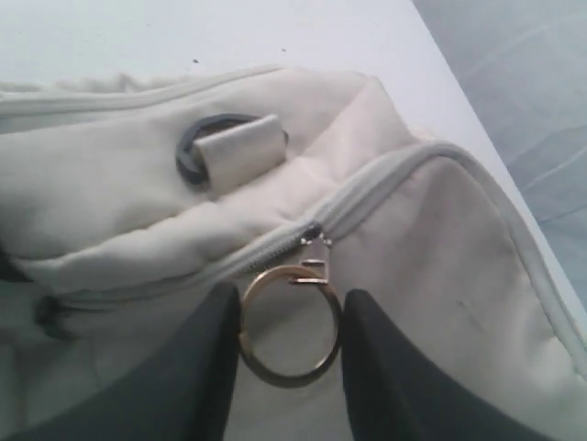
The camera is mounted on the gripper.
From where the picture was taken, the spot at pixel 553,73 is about 486 mm away.
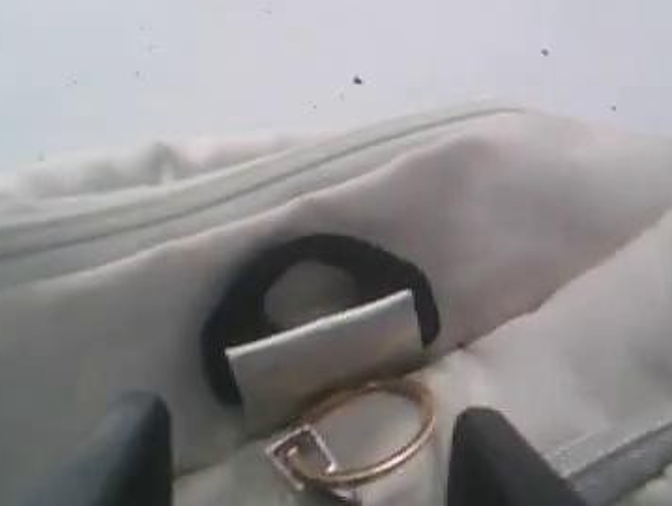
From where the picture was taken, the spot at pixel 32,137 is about 358 mm away.
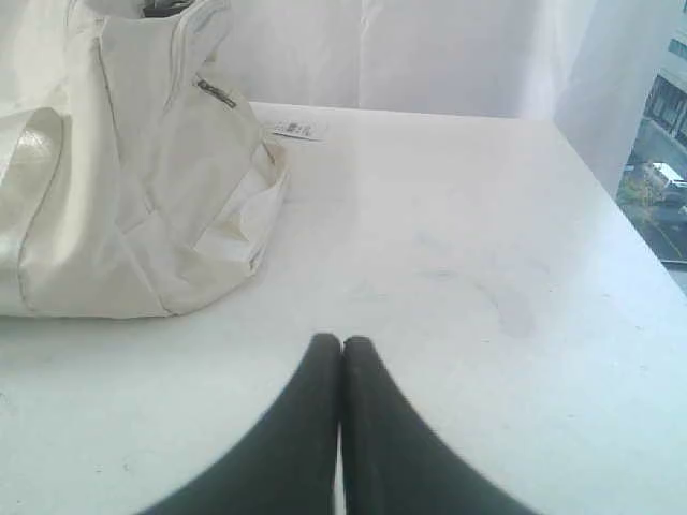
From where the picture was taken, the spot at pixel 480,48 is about 691 mm away.
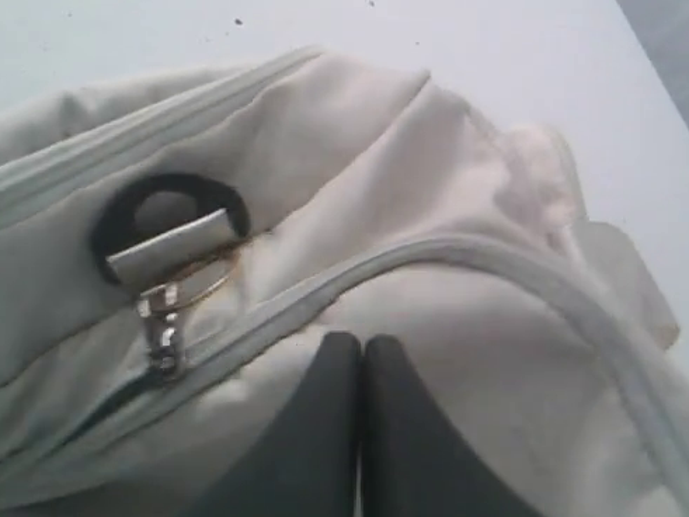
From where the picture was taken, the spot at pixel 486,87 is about 435 mm away.
